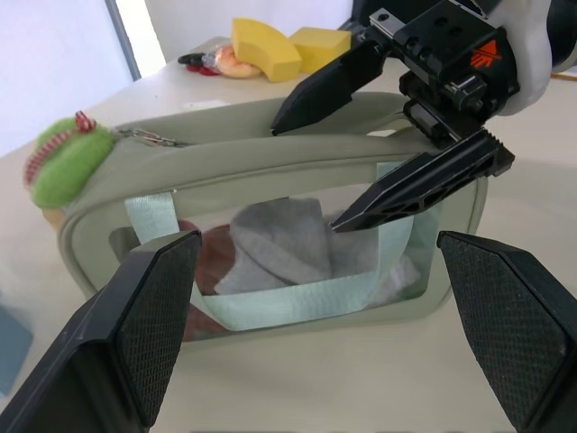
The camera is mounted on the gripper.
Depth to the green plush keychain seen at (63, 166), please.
19.3 cm
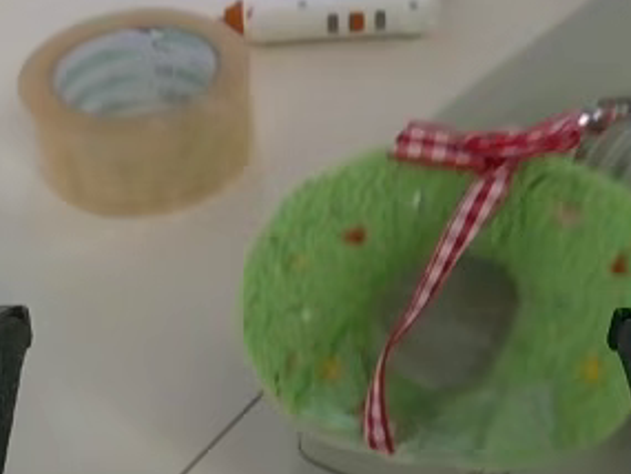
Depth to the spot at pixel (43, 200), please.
39.1 cm
